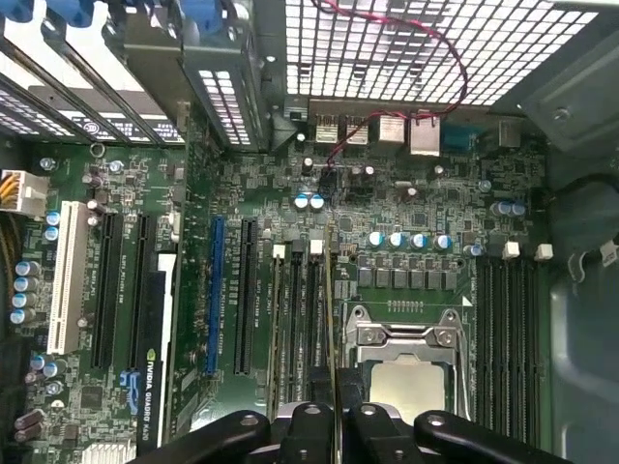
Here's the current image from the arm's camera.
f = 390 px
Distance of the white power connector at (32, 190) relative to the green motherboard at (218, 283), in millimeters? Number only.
115

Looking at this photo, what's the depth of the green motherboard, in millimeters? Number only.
226

